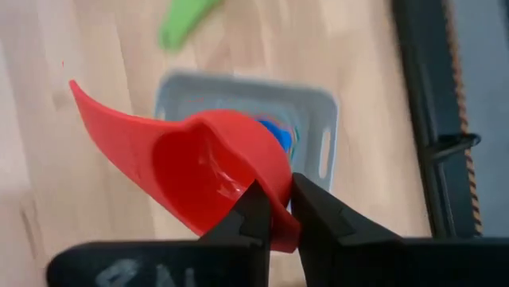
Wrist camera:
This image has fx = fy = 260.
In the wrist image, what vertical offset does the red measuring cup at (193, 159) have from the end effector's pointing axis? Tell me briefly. Go 0.4 cm up.
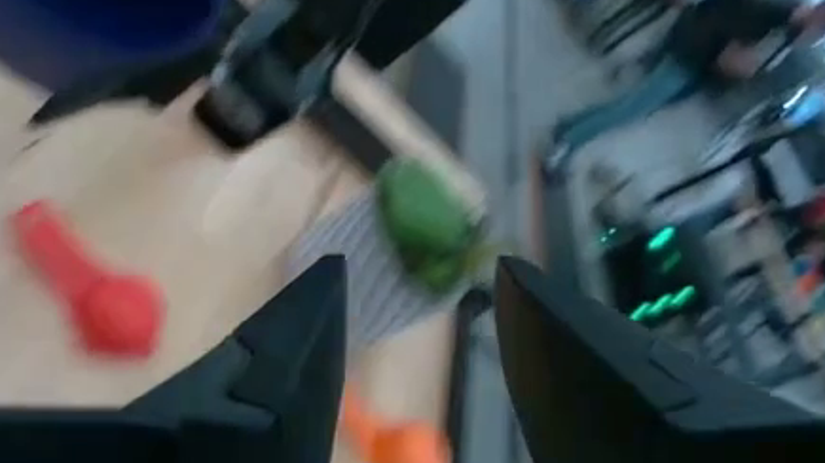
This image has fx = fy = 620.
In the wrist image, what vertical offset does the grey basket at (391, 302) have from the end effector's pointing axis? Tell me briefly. Go 23.2 cm down.
